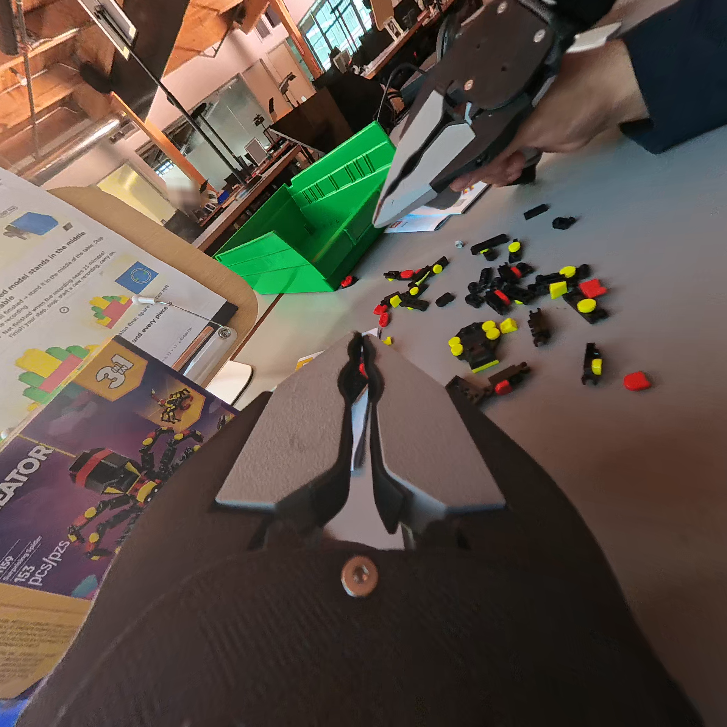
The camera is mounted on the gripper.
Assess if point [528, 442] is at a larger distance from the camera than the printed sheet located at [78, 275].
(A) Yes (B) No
B
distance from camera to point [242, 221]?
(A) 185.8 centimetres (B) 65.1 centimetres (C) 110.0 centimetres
A
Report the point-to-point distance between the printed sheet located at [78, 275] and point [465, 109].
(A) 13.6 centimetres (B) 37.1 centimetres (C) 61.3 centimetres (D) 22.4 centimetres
B
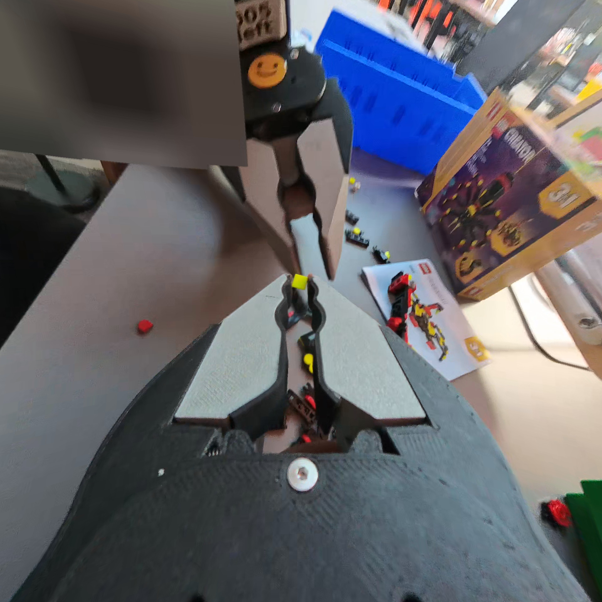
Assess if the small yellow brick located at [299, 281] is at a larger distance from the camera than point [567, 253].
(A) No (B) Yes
A
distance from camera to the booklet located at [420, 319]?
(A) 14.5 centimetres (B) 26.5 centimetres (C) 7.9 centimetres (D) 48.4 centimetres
B
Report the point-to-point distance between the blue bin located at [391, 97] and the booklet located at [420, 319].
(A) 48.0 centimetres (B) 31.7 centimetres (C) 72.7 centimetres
B
